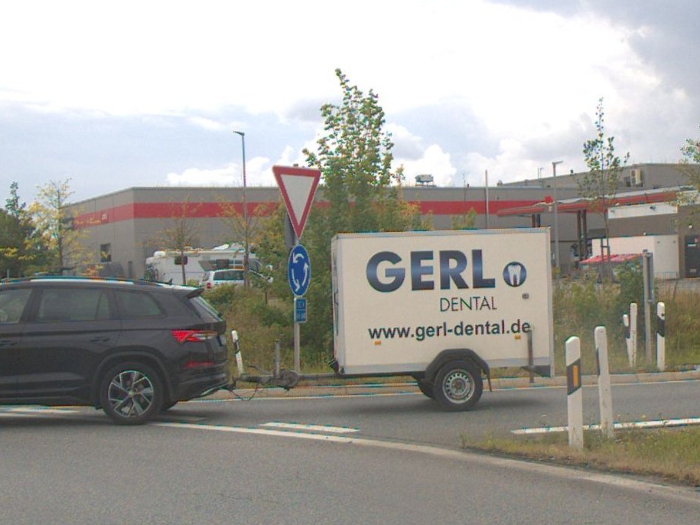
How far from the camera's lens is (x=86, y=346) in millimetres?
14537

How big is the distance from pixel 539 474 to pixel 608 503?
1.30m

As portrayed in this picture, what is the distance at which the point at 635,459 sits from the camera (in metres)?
9.94

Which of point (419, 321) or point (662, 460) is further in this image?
point (419, 321)

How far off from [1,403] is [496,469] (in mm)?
7054

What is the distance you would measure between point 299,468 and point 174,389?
4.43 meters

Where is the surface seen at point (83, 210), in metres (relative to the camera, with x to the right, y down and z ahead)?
(-8.08, -1.53, 38.63)

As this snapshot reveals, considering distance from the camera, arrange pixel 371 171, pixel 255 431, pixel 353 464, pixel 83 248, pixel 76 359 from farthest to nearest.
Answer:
1. pixel 83 248
2. pixel 371 171
3. pixel 76 359
4. pixel 255 431
5. pixel 353 464

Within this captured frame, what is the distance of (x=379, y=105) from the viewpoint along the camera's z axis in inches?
1306

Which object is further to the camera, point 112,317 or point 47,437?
point 112,317

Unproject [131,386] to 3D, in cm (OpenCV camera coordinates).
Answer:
(-250, 135, 1447)

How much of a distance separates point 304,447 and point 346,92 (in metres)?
22.7

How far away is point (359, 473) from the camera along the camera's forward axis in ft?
32.8

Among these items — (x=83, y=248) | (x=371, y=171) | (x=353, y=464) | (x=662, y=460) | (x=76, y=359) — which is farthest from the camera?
(x=83, y=248)

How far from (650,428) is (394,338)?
412 cm

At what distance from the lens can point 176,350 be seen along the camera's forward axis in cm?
1448

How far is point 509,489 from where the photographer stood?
29.3ft

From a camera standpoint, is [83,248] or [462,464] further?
[83,248]

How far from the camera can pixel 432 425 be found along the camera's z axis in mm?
13249

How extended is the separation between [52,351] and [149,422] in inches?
52.7

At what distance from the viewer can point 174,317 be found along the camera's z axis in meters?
14.6

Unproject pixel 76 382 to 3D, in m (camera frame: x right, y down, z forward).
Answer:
(-3.11, 1.31, 14.48)

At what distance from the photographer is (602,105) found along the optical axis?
133 feet
